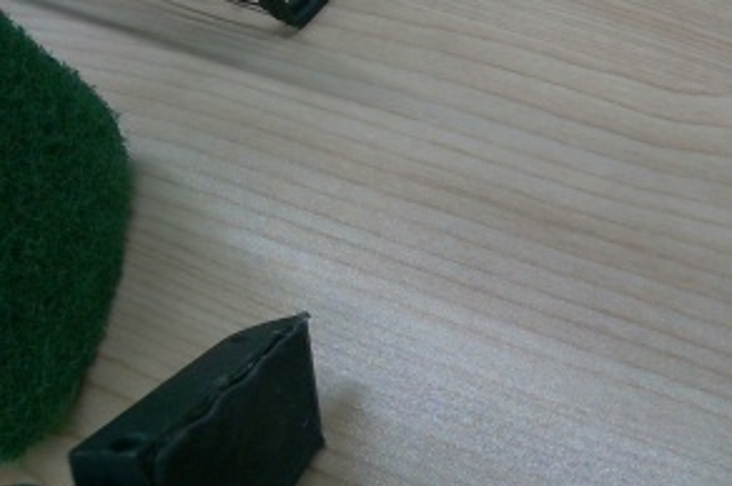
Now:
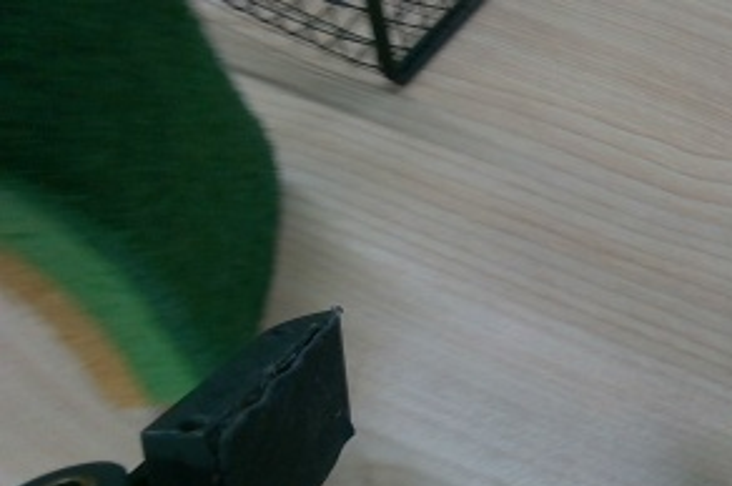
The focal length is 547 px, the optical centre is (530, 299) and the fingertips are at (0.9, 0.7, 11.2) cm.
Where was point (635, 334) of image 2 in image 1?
[597, 332]
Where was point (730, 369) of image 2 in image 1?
[726, 372]
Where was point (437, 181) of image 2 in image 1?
[339, 145]
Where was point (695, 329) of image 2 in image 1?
[677, 320]
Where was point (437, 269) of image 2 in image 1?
[336, 260]
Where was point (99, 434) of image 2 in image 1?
out of view
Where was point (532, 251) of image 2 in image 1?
[461, 229]
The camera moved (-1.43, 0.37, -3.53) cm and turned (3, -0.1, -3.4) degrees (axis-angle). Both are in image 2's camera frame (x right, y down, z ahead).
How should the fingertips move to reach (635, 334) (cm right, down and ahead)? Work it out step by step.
Match in image 1: (597, 332)
Lens distortion: small
With the camera's turn undone = (597, 332) rotated by (-3, 0.1, 3.4) degrees = (595, 365)
Disparity in x = 595 - 635 = -40 px
Pixels from centre = 595 - 530 = 65 px
Depth = (focal length × move right - pixels from centre × move ahead) / disparity = (547 × (-1.43) - 65 × (-3.53)) / (-40) = (-782.21 - (-229.45)) / (-40) = -552.76 / (-40) = 13.8 cm
Right of the camera = (x - centre x) × depth / focal length = (635 - 530) × 13.8 / 547 = 2.6 cm
Down from the camera = (y - centre y) × depth / focal length = (334 - 299) × 13.8 / 547 = 0.9 cm
Offset = (right, down, depth) - fingertips = (2.6, 0.9, 13.8) - (0.9, 0.7, 11.2) = (1.7, 0.2, 2.6) cm
Is that point where the fingertips would close? no
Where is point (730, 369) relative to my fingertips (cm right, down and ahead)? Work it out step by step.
Match in image 1: (726, 372)
Lens distortion: small
With the camera's turn undone = (726, 372) rotated by (-3, 0.1, 3.4) degrees = (723, 413)
Disparity in y = 413 - 369 = 44 px
Pixels from centre = 413 - 299 = 114 px
Depth = (focal length × move down - pixels from centre × move ahead) / disparity = (547 × 0.37 - 114 × (-3.53)) / 44 = (202.39 - (-402.42)) / 44 = 604.81 / 44 = 13.7 cm
Right of the camera = (x - centre x) × depth / focal length = (730 - 530) × 13.7 / 547 = 5.0 cm
Down from the camera = (y - centre y) × depth / focal length = (369 - 299) × 13.7 / 547 = 1.8 cm
Offset = (right, down, depth) - fingertips = (5.0, 1.8, 13.7) - (0.9, 0.7, 11.2) = (4.1, 1.1, 2.5) cm
Is that point where the fingertips would close? no
